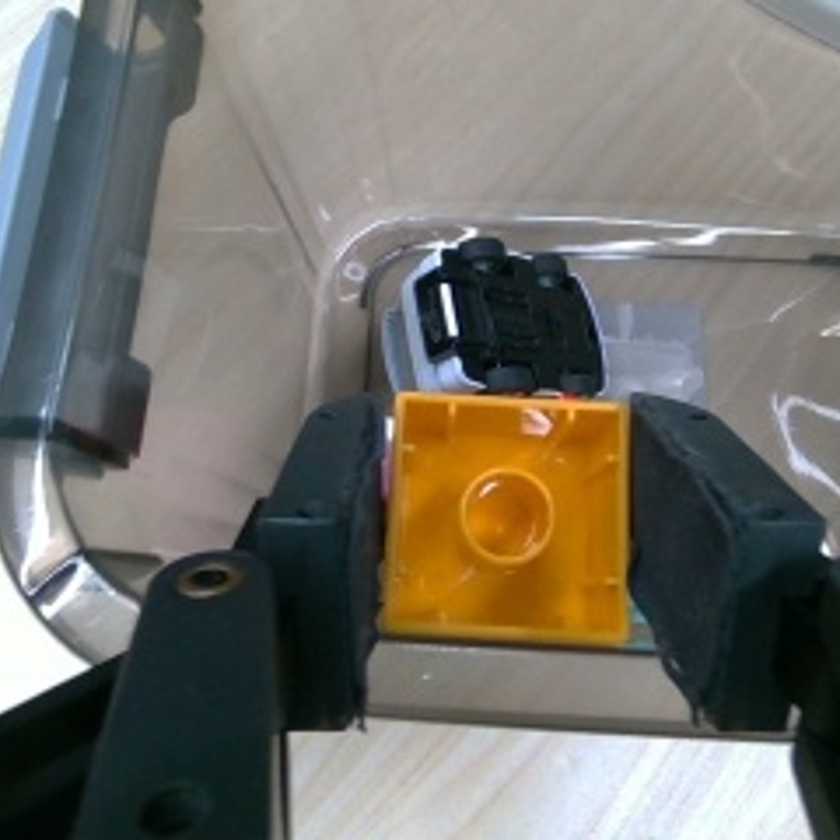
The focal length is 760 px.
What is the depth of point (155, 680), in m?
0.059
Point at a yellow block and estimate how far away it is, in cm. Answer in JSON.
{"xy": [505, 551], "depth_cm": 10.3}
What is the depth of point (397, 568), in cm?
9.7
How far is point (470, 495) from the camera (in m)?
0.100
